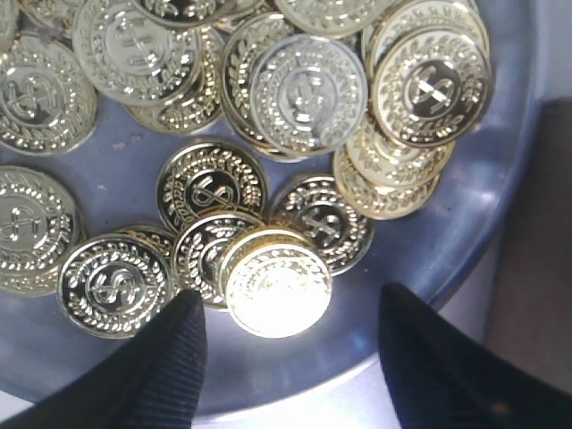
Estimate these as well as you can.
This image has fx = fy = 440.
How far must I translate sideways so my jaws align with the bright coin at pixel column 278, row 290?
Left 0.3 cm

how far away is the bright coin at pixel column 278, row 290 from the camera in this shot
13.9 cm

